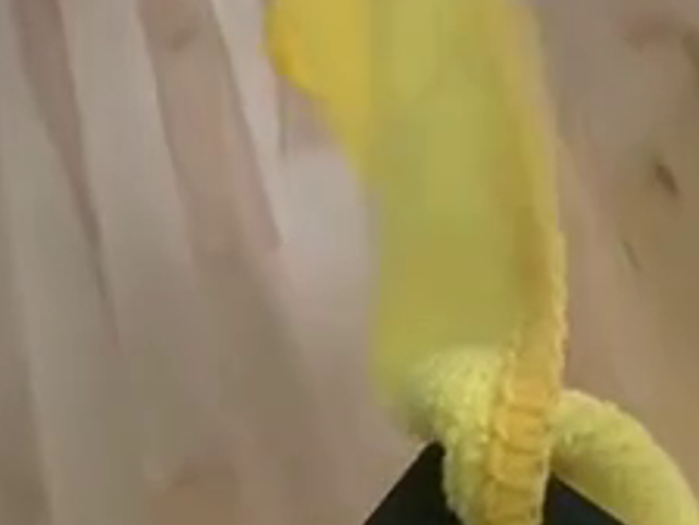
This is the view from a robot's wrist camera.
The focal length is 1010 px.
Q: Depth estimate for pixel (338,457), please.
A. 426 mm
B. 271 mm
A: A
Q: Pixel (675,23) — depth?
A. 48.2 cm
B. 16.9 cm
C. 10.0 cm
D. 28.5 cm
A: A
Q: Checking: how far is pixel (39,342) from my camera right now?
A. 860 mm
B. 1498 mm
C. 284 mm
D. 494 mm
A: D
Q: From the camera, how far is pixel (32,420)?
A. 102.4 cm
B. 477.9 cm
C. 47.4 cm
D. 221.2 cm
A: C
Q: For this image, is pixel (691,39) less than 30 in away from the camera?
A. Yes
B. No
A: A
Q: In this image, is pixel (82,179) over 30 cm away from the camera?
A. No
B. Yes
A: B
